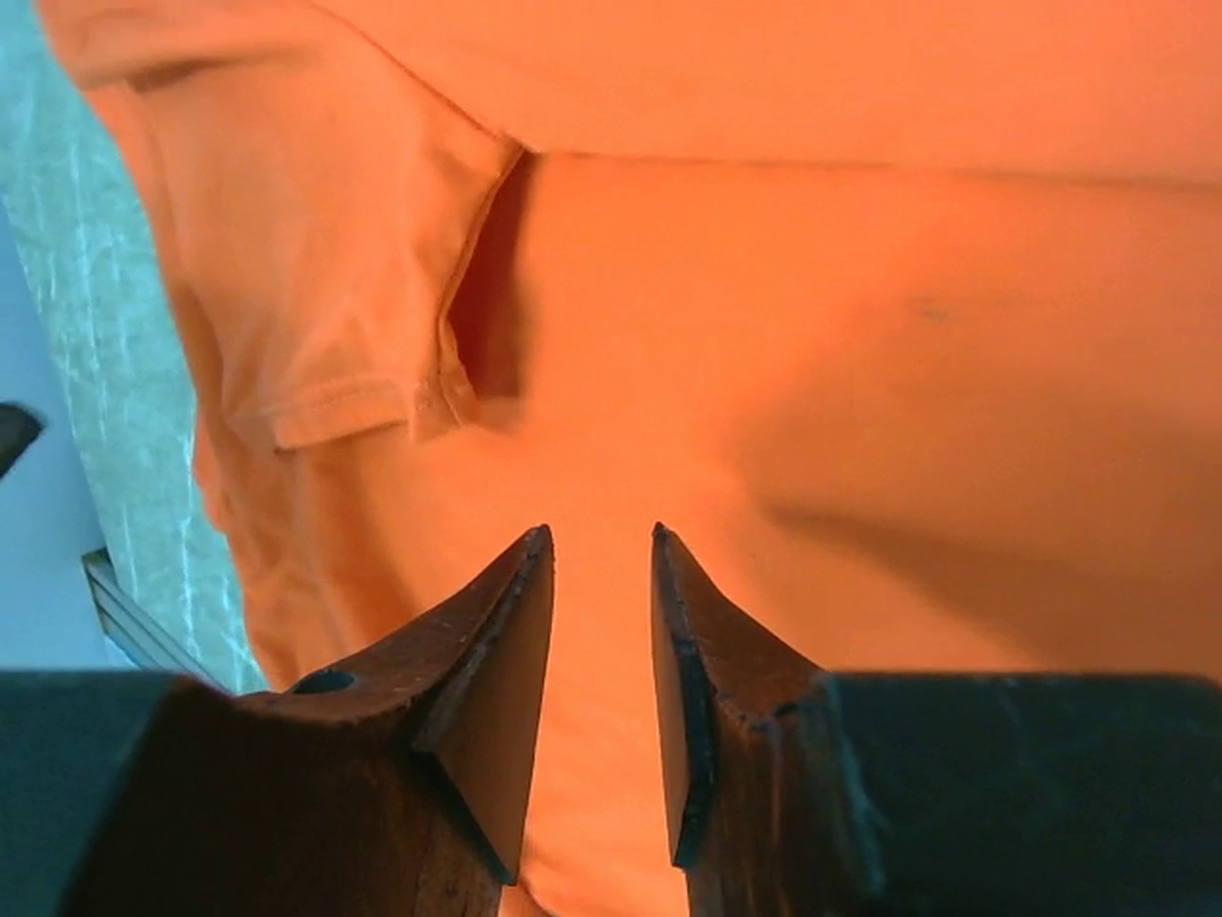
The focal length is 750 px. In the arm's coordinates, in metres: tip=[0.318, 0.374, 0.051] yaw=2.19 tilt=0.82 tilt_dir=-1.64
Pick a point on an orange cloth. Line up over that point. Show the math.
Orange cloth: at (884, 335)
Where the gripper would land: (701, 488)
Error right in the image ≈ 0.038 m
Error up in the image ≈ 0.042 m
Image right, in the arm's axes = (cos(yaw), sin(yaw)) = (cos(2.19), sin(2.19)) = (-0.580, 0.814)
Image up, in the arm's axes = (-sin(yaw), cos(yaw)) = (-0.814, -0.580)
Move = error right · image right + error up · image up = 0.038 · (-0.580, 0.814) + 0.042 · (-0.814, -0.580) = (-0.056, 0.007) m
New position = tip + move = (0.318, 0.374) + (-0.056, 0.007) = (0.262, 0.381) m
Length of the move = √((-0.056)² + 0.007²) = 0.056 m
Already lined up (within 0.02 m)? 0.056 ≥ 0.02, so no
